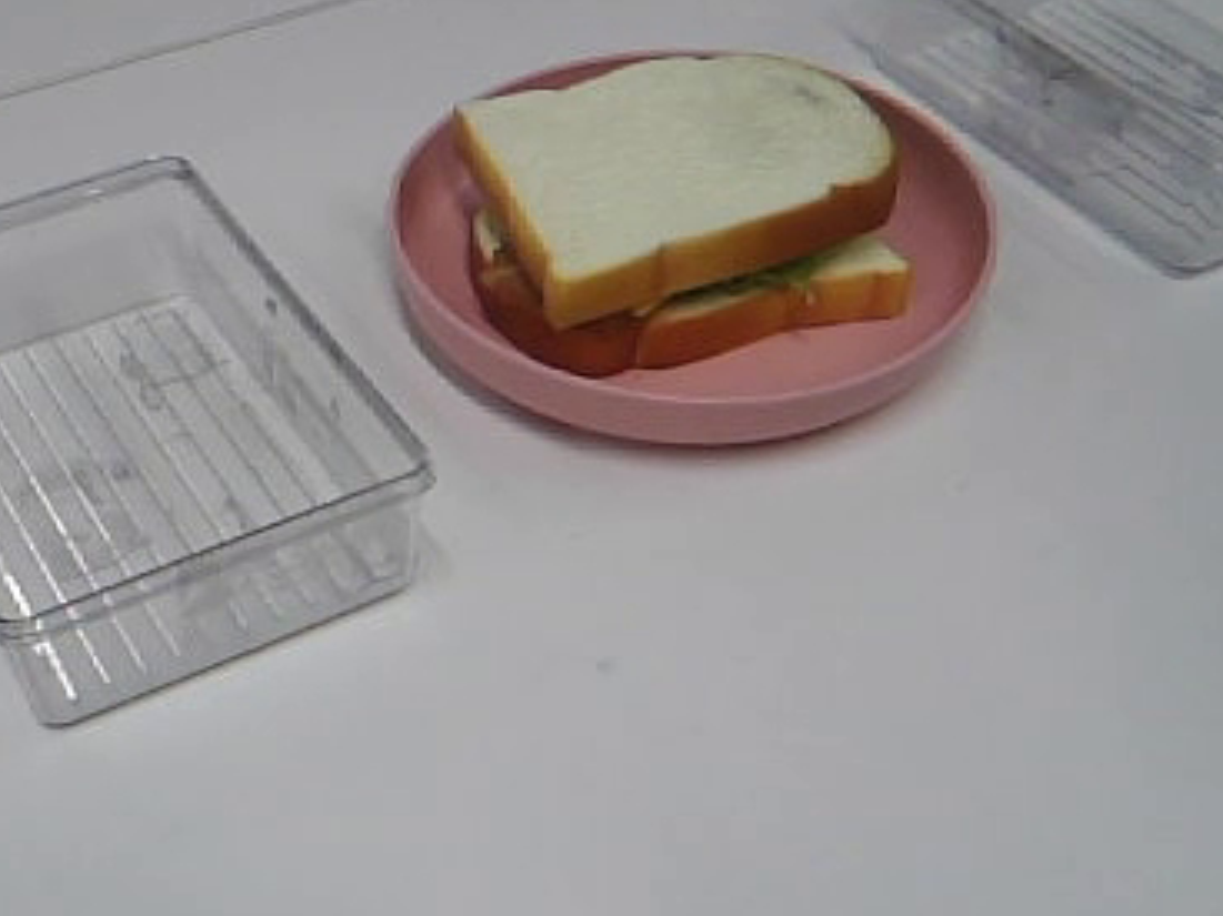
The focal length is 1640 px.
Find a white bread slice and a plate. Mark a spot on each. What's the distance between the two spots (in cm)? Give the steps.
White bread slice: at (644, 181), depth ≈ 54.7 cm
Plate: at (794, 381), depth ≈ 55.1 cm
Difference across the image ≈ 8.3 cm
Depth difference = 55.1 − 54.7 = 0.4 cm
Total distance = √(difference across the image² + depth difference²) = √(8.3² + 0.4²) = 8.3 cm
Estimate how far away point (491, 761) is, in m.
0.457
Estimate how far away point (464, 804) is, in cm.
44.7
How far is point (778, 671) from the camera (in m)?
0.475
